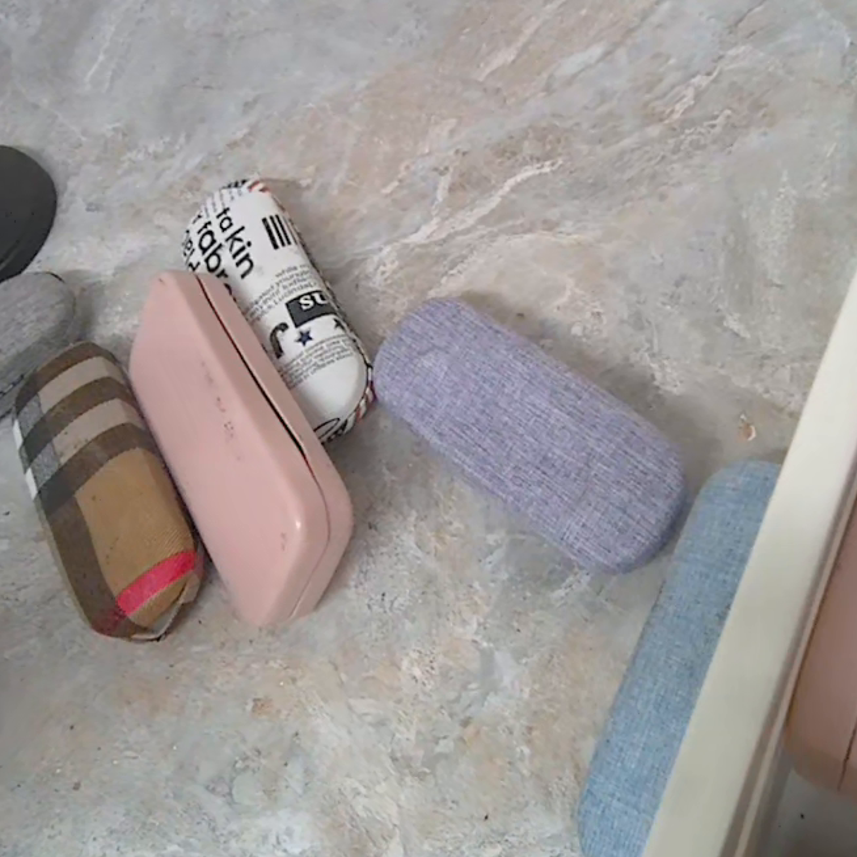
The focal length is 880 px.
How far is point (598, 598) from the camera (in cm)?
37.4
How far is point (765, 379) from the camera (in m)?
0.401
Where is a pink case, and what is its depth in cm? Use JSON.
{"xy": [250, 469], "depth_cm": 37.1}
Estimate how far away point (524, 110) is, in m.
0.506
